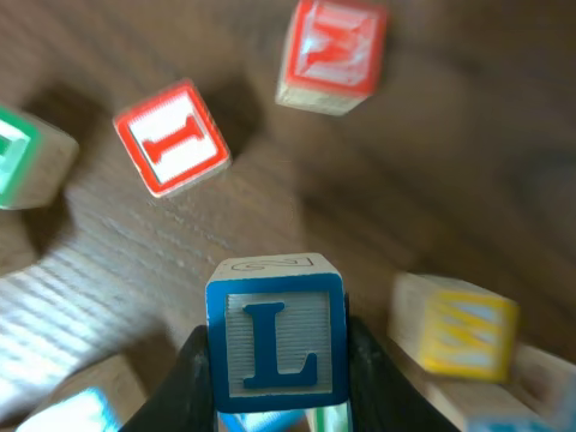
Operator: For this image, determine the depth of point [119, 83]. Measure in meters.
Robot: 0.155 m.
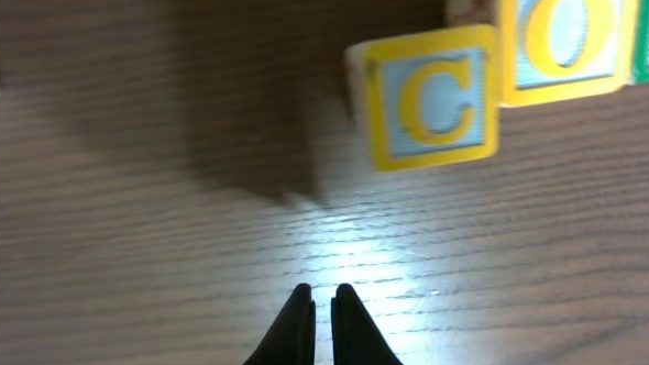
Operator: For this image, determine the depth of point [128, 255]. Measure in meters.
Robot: 0.124 m.
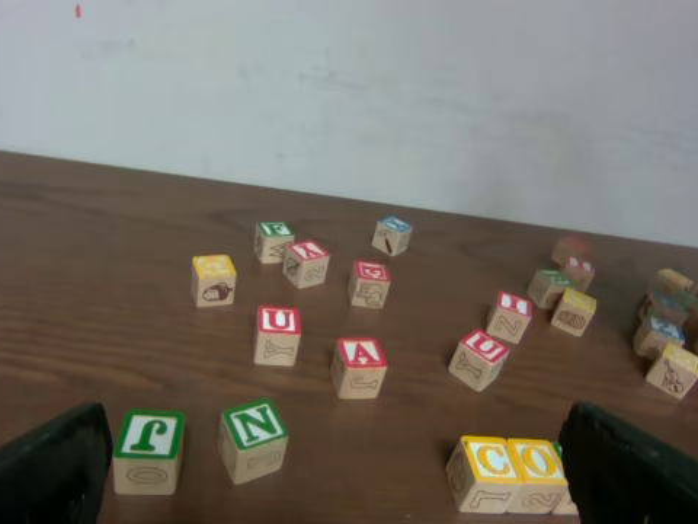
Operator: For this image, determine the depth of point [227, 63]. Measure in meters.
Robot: 0.532 m.
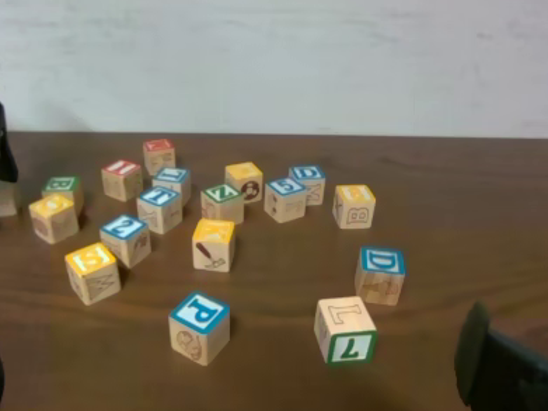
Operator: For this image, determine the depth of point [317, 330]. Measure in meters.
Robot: 0.311 m.
